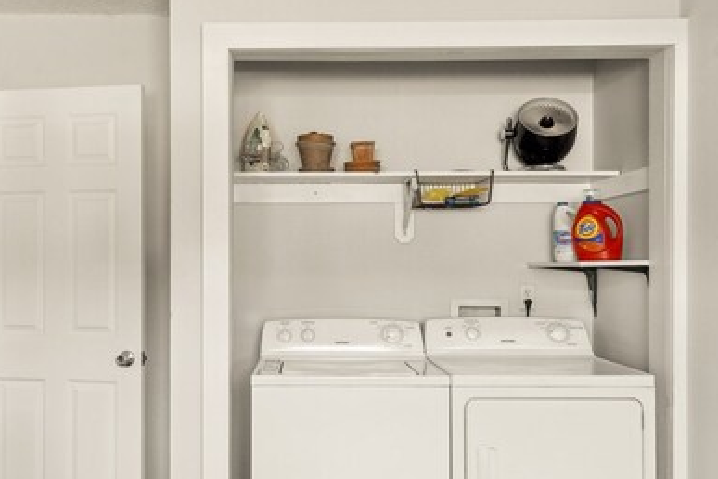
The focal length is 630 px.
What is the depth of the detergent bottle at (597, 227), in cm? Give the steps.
Edges: (589, 193), (589, 261)
Physical size ~ 25.8 cm
Size in pixels = 261 - 193 = 68 px
Depth = focal length * physical size / size in pixels = 630 * 25.8 / 68 = 239.0 cm
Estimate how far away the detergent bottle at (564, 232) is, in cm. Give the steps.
Edges: (563, 202), (563, 262)
Physical size ~ 24.1 cm
Size in pixels = 262 - 202 = 60 px
Depth = focal length * physical size / size in pixels = 630 * 24.1 / 60 = 253.1 cm
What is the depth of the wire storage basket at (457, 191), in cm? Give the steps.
Edges: (409, 190), (493, 189)
Physical size ~ 32.9 cm
Size in pixels = sqrt((493 - 409)**2 + (190 - 189)**2) = 84 px
Depth = focal length * physical size / size in pixels = 630 * 32.9 / 84 = 246.8 cm
